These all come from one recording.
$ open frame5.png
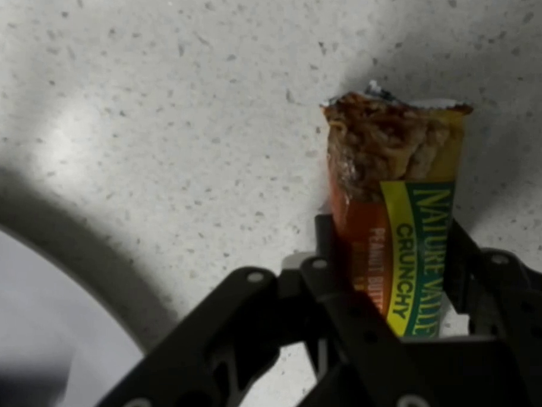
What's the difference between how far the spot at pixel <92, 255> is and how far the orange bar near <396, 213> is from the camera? 1.7 inches
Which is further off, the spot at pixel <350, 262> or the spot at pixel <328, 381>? The spot at pixel <350, 262>
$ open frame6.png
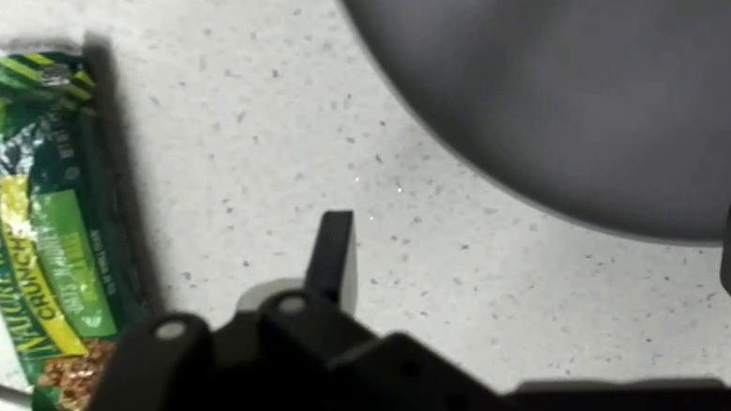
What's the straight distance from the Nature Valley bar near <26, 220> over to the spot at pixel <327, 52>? 4.0 inches
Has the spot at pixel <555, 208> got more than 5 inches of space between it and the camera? Yes
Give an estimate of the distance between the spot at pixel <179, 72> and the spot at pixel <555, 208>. 4.9 inches
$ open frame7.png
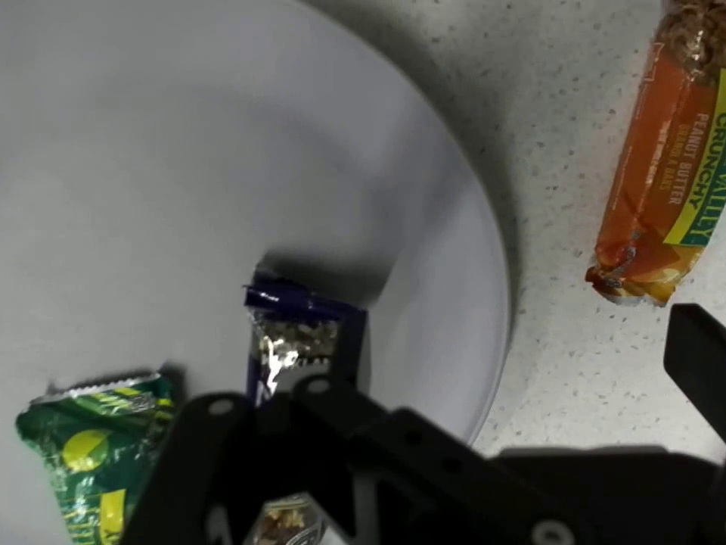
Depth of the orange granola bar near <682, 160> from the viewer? 7.7 inches
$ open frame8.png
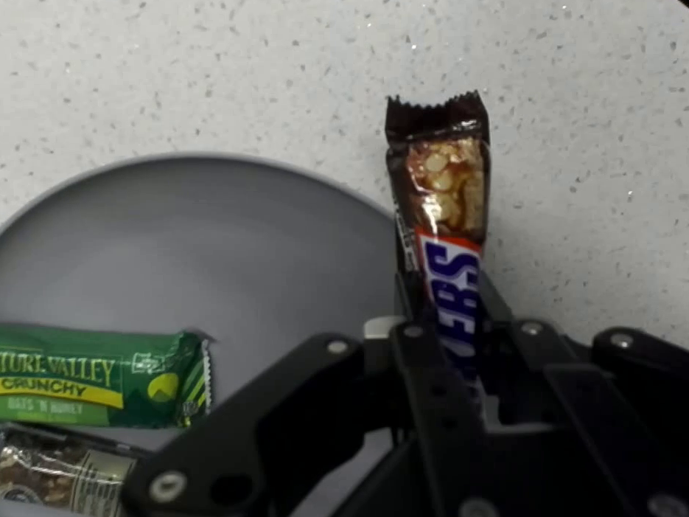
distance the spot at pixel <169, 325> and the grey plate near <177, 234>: 1.8 inches
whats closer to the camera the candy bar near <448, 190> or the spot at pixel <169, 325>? The candy bar near <448, 190>
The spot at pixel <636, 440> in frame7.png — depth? 11.2 inches
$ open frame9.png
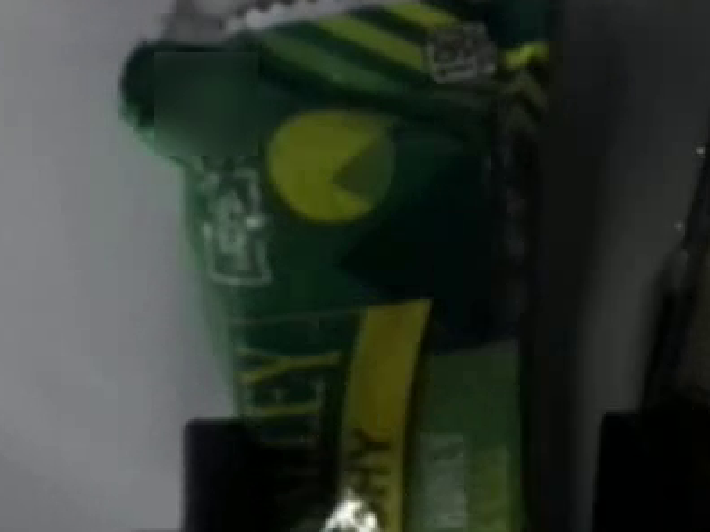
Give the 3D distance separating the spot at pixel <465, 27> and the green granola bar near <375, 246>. 1.2 inches
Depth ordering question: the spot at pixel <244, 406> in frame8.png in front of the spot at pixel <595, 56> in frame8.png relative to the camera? Yes
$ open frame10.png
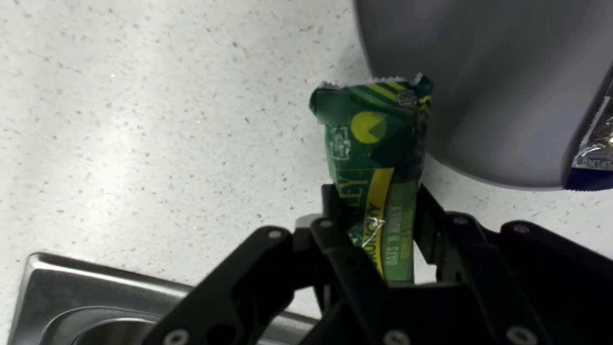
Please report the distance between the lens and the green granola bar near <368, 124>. 5.3 inches
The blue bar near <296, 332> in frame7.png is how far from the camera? 8.2 inches
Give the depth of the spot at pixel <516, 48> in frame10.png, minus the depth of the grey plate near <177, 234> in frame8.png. -2.1 inches
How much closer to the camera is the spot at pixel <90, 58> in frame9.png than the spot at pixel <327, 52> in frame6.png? 1.9 inches
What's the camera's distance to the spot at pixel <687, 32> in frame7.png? 7.2 inches
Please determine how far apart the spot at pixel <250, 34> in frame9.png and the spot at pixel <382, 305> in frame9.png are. 1.5 inches
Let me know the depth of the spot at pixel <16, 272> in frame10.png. 9.1 inches
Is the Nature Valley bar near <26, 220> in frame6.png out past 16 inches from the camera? No
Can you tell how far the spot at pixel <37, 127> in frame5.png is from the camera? 6.3 inches
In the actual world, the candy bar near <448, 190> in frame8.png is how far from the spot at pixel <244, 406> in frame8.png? 3.4 inches
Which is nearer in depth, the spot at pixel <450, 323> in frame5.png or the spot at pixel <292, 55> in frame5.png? The spot at pixel <292, 55> in frame5.png
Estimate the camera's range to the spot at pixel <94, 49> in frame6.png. 8.4 inches
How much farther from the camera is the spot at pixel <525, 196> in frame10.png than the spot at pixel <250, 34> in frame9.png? 3.0 inches
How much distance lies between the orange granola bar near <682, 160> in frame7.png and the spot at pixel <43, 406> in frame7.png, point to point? 9.9 inches
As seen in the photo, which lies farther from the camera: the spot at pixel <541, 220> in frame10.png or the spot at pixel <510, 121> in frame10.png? The spot at pixel <541, 220> in frame10.png
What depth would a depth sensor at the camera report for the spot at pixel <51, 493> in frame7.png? 9.3 inches
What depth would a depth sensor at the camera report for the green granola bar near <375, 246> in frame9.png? 6.0 inches
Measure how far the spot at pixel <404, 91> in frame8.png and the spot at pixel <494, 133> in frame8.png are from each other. 1.6 inches
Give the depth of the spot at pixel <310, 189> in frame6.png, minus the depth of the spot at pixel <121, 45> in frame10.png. 2.4 inches
